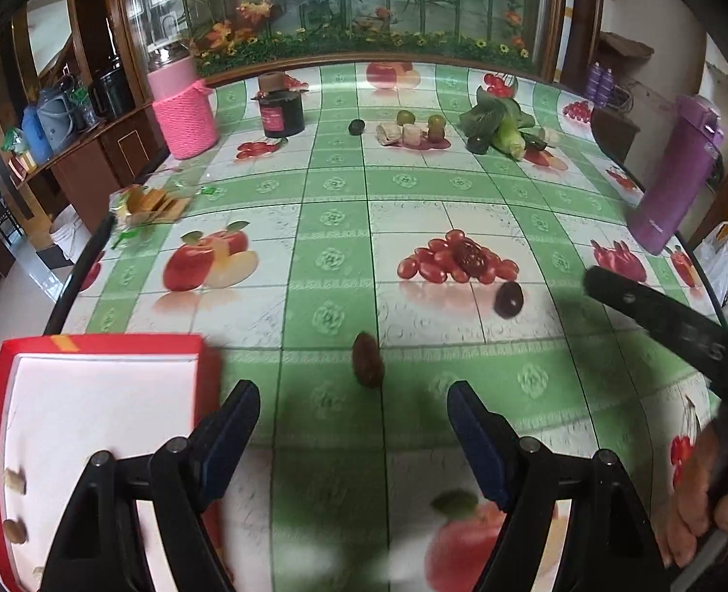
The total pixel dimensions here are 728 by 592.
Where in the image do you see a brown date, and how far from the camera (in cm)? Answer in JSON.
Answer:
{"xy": [368, 367], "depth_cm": 16.2}

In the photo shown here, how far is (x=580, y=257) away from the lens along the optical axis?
0.22m

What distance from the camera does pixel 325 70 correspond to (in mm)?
392

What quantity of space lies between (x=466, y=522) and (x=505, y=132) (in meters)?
0.40

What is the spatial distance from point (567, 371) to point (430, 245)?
135 millimetres

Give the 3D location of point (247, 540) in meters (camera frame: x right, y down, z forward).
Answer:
(-0.058, 0.124, 0.104)

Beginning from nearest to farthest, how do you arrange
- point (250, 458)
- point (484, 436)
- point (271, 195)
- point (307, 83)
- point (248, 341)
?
1. point (484, 436)
2. point (250, 458)
3. point (248, 341)
4. point (271, 195)
5. point (307, 83)

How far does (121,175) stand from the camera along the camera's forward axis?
934 millimetres

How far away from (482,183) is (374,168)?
0.11 meters

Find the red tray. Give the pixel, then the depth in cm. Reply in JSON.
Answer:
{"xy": [100, 345], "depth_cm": 14.0}

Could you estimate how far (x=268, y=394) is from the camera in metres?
0.15

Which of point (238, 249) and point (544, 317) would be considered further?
point (238, 249)

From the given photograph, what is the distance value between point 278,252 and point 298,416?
0.12 meters

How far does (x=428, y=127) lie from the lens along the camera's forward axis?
1.159 ft

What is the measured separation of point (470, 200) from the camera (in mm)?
258

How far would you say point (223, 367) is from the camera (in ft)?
0.54

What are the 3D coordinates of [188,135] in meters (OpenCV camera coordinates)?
(-0.232, -0.217, 0.306)

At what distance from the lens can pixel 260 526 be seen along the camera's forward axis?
110 millimetres
